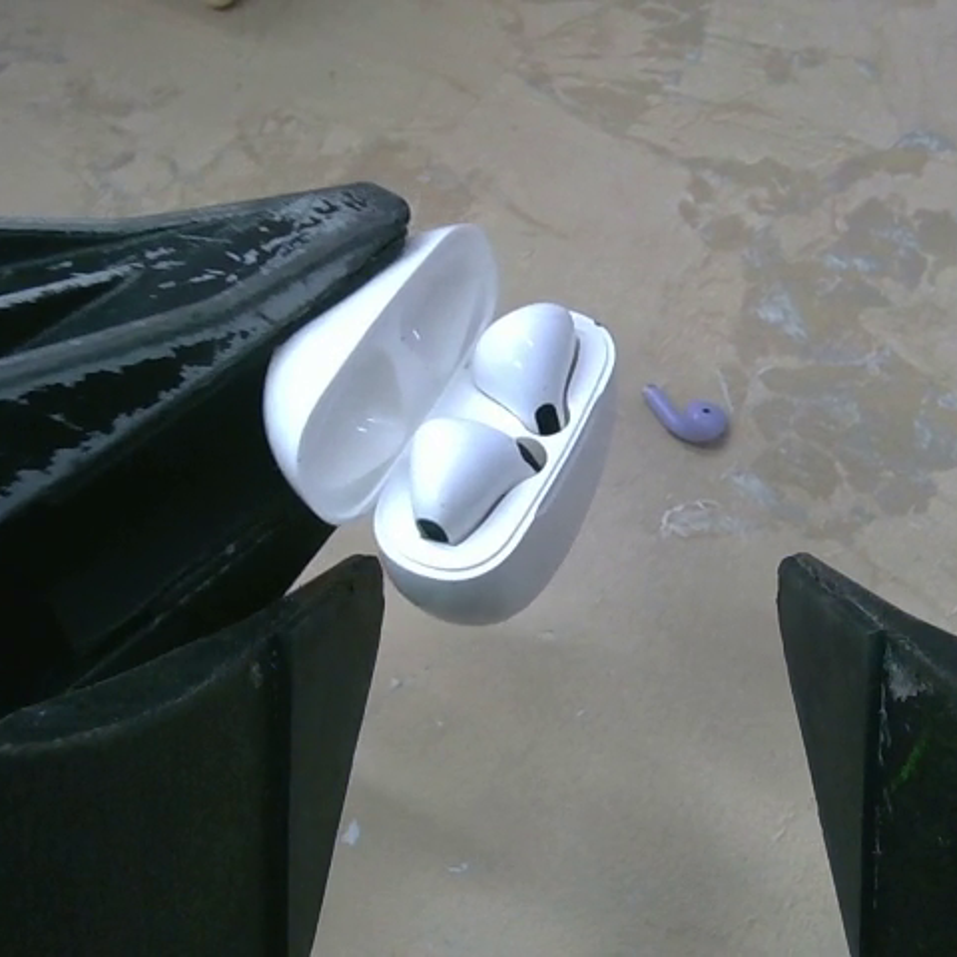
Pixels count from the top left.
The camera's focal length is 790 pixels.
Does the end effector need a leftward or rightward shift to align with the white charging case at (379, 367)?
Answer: Left for the white charging case at (379, 367).
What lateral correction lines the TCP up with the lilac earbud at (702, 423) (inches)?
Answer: Roughly 1.7 inches right for the lilac earbud at (702, 423).
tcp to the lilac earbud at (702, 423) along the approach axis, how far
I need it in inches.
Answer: About 4.3 inches along the axis.
